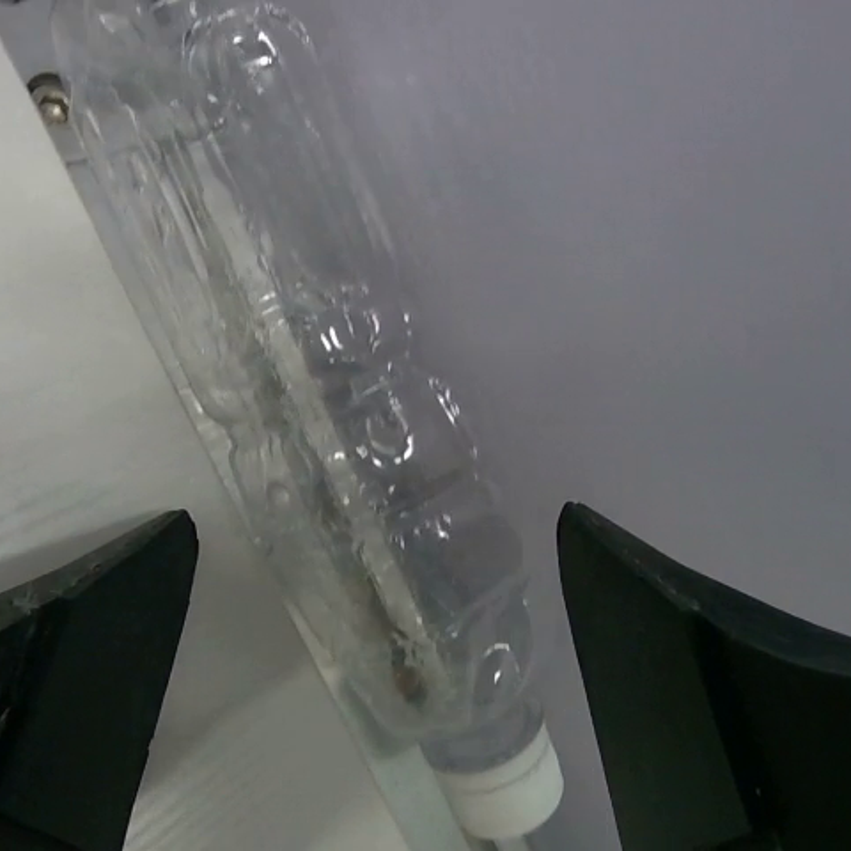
Query: To start with the leftmost of the two items in the image, which should the arm pick up, the bottle at (215, 142) or the white cap at (504, 802)?
Result: The bottle.
Query: To get the bottle at (215, 142) more centred, should the arm rotate the camera a bit right?
Result: No.
